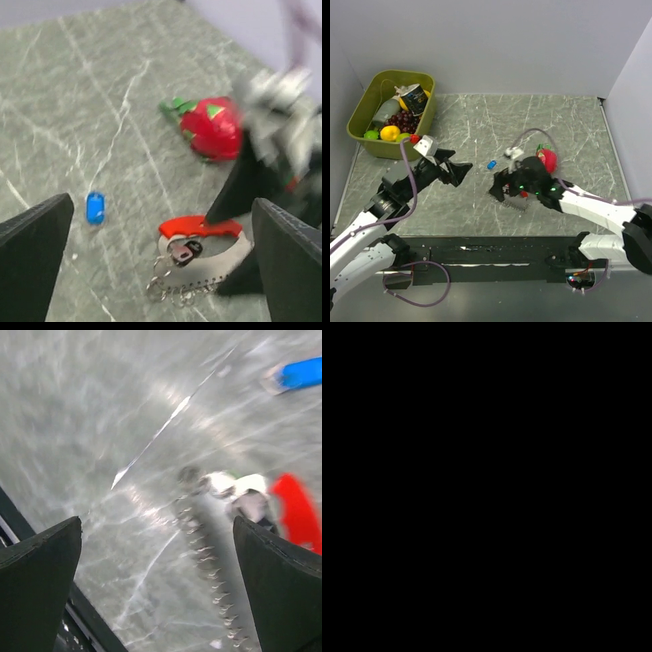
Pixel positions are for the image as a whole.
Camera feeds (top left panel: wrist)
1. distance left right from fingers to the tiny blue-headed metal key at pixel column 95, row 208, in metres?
0.097 metres to the left
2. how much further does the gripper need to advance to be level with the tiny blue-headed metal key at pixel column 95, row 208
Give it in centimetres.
15.6 centimetres
